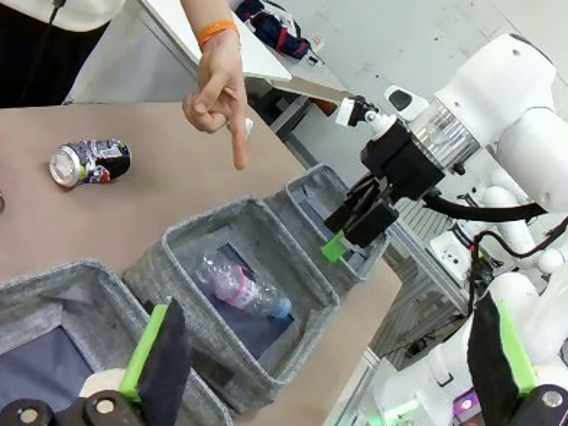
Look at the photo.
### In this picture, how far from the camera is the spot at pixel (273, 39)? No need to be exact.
The depth of the spot at pixel (273, 39) is 101 inches.

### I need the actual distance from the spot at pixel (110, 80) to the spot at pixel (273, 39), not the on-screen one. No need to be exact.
The Euclidean distance from the spot at pixel (110, 80) to the spot at pixel (273, 39) measures 33 inches.

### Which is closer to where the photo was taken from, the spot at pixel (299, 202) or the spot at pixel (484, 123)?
Of the spot at pixel (299, 202) and the spot at pixel (484, 123), the shallower in depth is the spot at pixel (484, 123).

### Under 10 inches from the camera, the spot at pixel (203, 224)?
no

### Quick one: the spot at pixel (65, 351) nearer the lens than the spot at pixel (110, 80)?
yes

